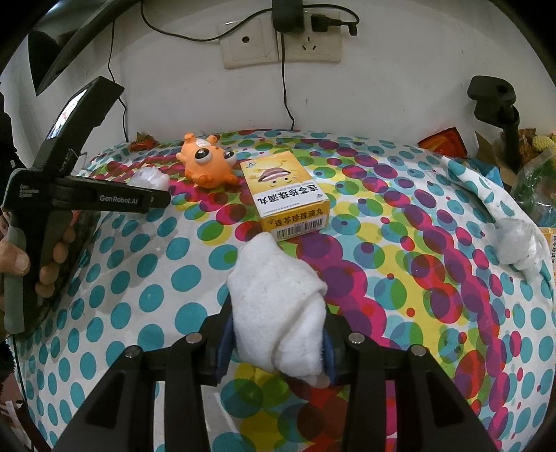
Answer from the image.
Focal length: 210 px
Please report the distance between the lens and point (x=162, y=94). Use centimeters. 28.4 cm
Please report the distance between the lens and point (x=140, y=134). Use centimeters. 36.0 cm
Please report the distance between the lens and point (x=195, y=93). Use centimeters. 28.0 cm
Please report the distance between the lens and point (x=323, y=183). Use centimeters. 20.8 cm
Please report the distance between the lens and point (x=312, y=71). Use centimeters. 22.5 cm
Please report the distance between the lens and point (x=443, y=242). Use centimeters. 14.4 cm
